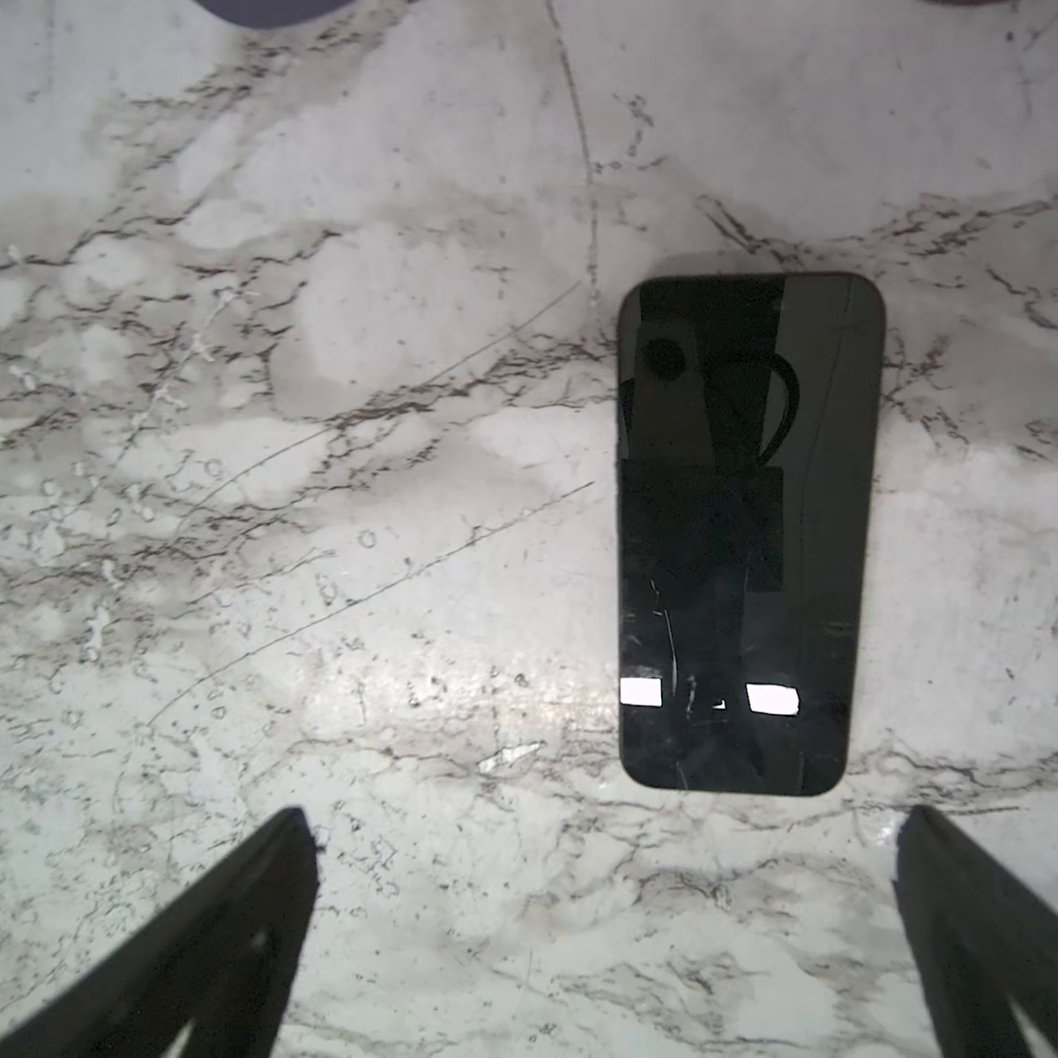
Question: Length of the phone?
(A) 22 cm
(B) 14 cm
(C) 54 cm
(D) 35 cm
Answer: B

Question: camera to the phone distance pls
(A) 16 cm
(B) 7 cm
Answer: A

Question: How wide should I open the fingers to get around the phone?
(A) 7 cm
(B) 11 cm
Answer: A

